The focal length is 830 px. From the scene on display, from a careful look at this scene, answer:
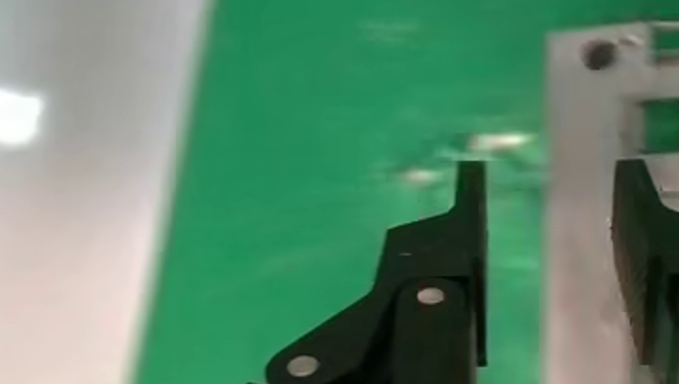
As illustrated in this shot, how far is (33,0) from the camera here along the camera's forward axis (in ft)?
1.790

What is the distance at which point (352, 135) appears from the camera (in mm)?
254

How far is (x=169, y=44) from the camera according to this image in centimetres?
48.2

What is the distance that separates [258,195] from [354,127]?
3.7cm

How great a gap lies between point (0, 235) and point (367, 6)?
31.1 centimetres

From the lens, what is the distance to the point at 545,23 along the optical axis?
9.20 inches

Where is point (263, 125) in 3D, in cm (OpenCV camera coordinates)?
(-2.3, -2.1, 27.1)

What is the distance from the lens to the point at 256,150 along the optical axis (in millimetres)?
269

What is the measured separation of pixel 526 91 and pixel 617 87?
3.3 centimetres

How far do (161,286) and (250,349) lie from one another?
0.040m

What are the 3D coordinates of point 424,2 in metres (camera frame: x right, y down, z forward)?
(0.027, -0.059, 0.256)

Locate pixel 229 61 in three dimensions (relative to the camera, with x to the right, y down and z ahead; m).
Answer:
(-0.035, -0.044, 0.285)

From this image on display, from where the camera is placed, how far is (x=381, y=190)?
0.243 m

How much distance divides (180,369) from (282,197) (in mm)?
59

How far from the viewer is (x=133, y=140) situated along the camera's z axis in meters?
0.472

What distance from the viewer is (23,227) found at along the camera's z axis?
1.607ft

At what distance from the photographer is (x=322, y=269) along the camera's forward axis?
0.245m

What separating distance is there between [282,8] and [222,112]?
0.040 meters
